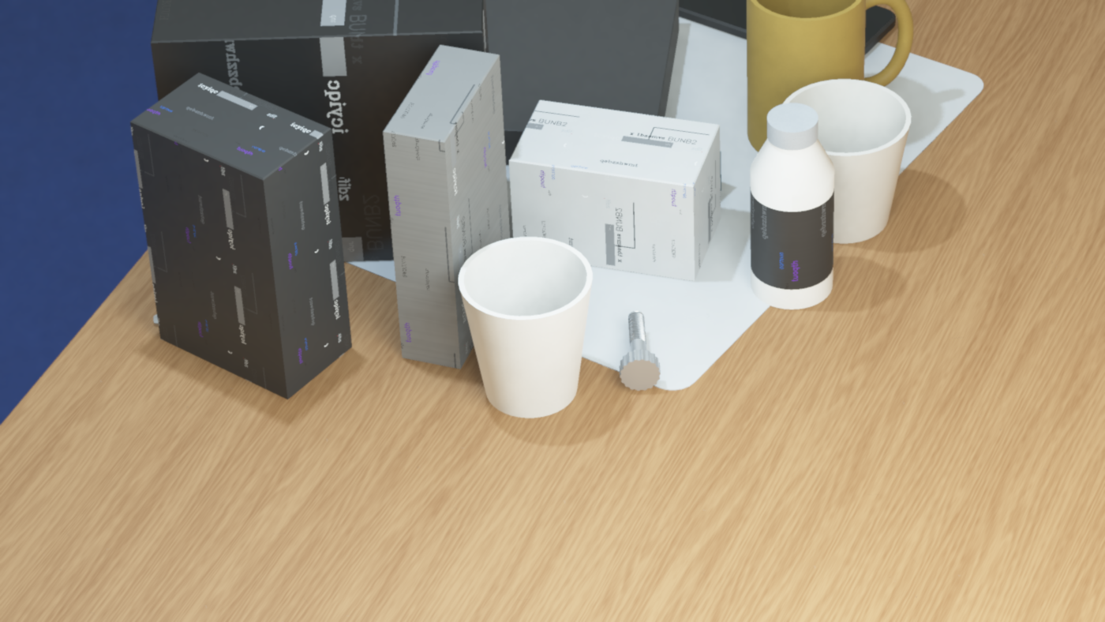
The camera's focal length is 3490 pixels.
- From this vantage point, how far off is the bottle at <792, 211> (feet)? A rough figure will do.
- About 7ft from the camera.
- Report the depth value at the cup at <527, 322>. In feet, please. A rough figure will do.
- It's 6ft away.
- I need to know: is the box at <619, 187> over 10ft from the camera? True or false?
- False.
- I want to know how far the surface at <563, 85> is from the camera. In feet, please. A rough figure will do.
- 7ft from the camera.
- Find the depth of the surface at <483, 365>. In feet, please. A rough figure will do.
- Its depth is about 7ft.
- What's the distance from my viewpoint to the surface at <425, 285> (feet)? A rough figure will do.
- Somewhere near 7ft.
